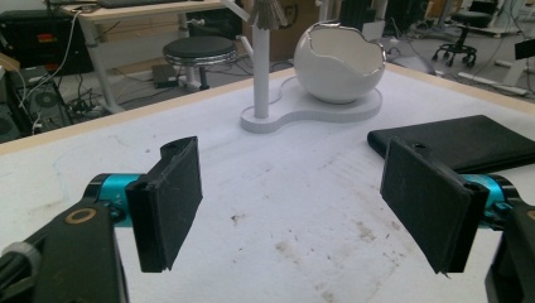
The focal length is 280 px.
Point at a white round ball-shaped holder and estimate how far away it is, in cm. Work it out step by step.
Position in the image: (335, 82)
Endpoints: (300, 40), (373, 87)
Size in the image = √((373 - 300)² + (87 - 40)²) = 87 px
Real size ≈ 12.4 cm
Distance from the camera = focal length × real size / size in the image = 280 × 12.4 / 87 = 39.9 cm
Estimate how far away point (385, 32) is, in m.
3.40
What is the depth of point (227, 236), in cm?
23.2
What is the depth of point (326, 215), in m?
0.25
